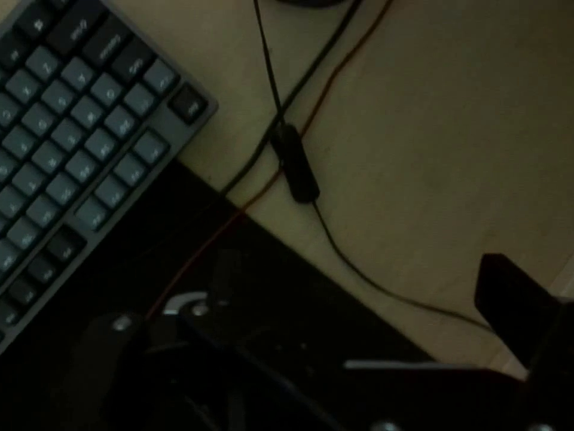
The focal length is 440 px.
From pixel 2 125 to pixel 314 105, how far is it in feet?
0.684

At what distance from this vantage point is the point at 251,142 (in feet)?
1.082

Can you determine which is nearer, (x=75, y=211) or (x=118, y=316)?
(x=118, y=316)

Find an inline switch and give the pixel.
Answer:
(294, 165)

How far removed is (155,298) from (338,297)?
14.9 cm

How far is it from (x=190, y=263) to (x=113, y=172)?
0.301 feet

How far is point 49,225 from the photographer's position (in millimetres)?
283

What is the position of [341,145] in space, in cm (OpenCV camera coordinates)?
(4.3, -5.5, 34.3)

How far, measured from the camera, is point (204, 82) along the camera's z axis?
0.314 meters

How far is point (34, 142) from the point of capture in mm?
275

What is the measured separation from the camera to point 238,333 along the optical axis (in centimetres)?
10.3

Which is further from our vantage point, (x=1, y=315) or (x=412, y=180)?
(x=412, y=180)

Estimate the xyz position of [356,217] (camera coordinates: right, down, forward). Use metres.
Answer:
(0.057, 0.002, 0.358)

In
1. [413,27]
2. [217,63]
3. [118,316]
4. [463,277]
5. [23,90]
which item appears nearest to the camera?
[118,316]

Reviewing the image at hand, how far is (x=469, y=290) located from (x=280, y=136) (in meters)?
0.221

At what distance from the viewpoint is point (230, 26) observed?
309 millimetres

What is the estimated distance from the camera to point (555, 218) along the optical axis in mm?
393

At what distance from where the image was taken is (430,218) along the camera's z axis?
1.218 ft
